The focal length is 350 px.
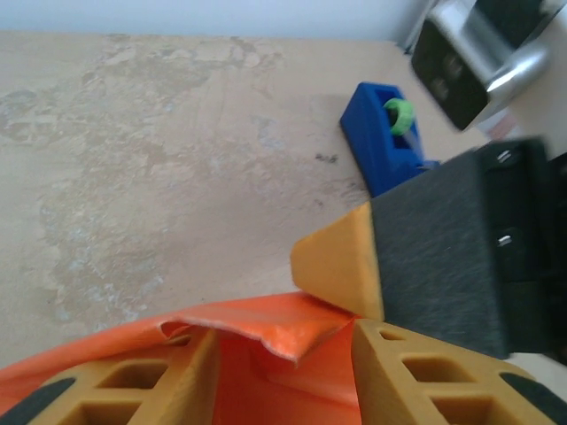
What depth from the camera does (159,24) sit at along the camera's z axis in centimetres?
52.3

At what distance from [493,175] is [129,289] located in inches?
10.15

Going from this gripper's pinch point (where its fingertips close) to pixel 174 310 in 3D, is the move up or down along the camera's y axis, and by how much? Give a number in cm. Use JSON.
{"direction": "down", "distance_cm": 4.4}

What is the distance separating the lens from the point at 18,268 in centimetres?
25.6

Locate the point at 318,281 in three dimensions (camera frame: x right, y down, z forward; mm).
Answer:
(13, 24, 117)

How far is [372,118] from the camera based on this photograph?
1.321ft

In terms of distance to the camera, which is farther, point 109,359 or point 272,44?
point 272,44

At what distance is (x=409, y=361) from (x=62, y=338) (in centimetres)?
25.1

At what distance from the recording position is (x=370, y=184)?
40.5 cm

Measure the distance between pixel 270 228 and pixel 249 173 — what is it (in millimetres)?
71

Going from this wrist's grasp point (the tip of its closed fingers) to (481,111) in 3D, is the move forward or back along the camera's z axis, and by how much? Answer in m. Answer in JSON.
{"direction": "forward", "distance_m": 0.037}

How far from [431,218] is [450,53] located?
72mm

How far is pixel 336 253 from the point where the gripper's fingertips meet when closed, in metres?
0.032

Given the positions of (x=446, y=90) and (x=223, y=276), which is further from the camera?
(x=223, y=276)

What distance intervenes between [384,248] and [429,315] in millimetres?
22

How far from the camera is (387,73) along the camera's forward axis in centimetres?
60.4

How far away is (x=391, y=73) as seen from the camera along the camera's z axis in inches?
23.91

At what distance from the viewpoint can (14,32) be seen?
410 mm

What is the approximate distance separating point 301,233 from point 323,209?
0.146 feet

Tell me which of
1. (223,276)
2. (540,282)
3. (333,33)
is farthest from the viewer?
(333,33)

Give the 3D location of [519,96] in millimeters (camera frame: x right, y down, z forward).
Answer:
(89, -42, 126)

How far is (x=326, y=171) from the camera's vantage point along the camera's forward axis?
0.411 m

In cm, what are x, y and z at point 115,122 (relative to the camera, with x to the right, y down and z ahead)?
(-17.6, -9.4, 36.8)

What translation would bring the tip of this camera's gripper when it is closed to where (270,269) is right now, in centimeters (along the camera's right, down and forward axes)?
(-0.9, 2.0, 22.0)

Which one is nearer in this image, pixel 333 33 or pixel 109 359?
pixel 109 359

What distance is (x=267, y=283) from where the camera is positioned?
0.305m

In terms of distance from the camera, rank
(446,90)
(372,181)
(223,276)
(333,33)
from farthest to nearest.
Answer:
1. (333,33)
2. (372,181)
3. (223,276)
4. (446,90)
